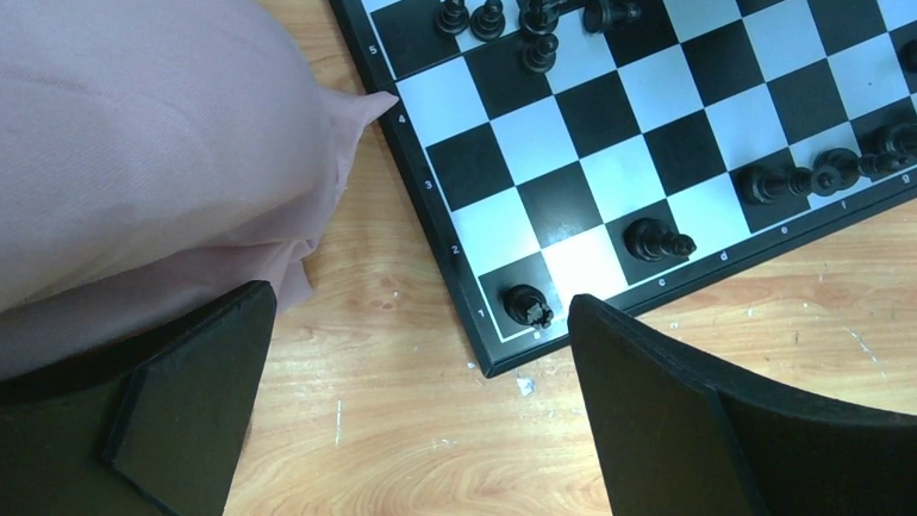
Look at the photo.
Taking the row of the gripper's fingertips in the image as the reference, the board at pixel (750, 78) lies above it.
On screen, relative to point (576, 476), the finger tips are higher.
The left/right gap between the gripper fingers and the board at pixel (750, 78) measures 15.1 cm to the right.
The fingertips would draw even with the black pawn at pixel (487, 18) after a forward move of 12.6 cm.
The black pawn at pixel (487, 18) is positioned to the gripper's right.
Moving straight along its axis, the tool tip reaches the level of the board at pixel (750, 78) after 12.8 cm.
